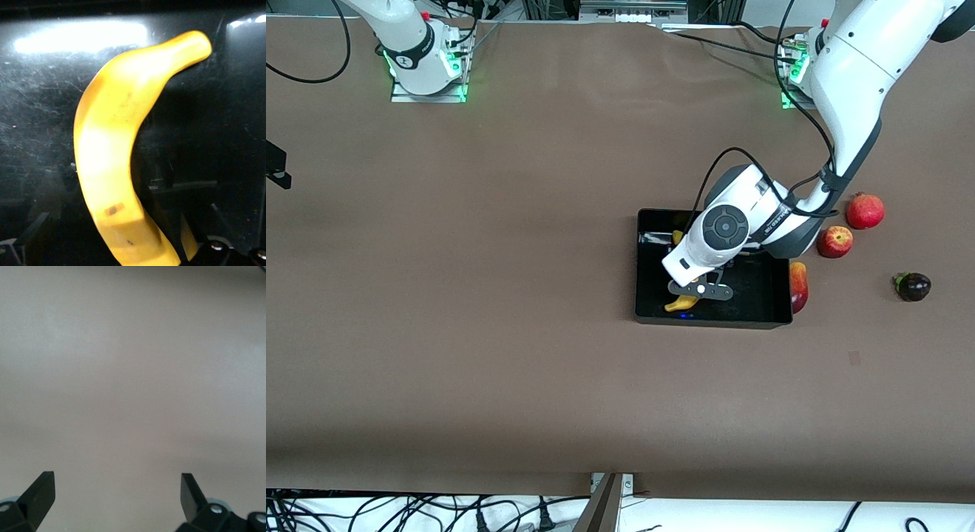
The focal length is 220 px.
by how far is the banana at pixel (114, 164) above or below the gripper axis in the wrist cam image
Report lengths in centimeters. Answer: Go 4.8 cm up.
What's the distance from my viewpoint to the banana at pixel (114, 164)? Report lengths in centimeters. Answer: I'd estimate 12.4 cm.
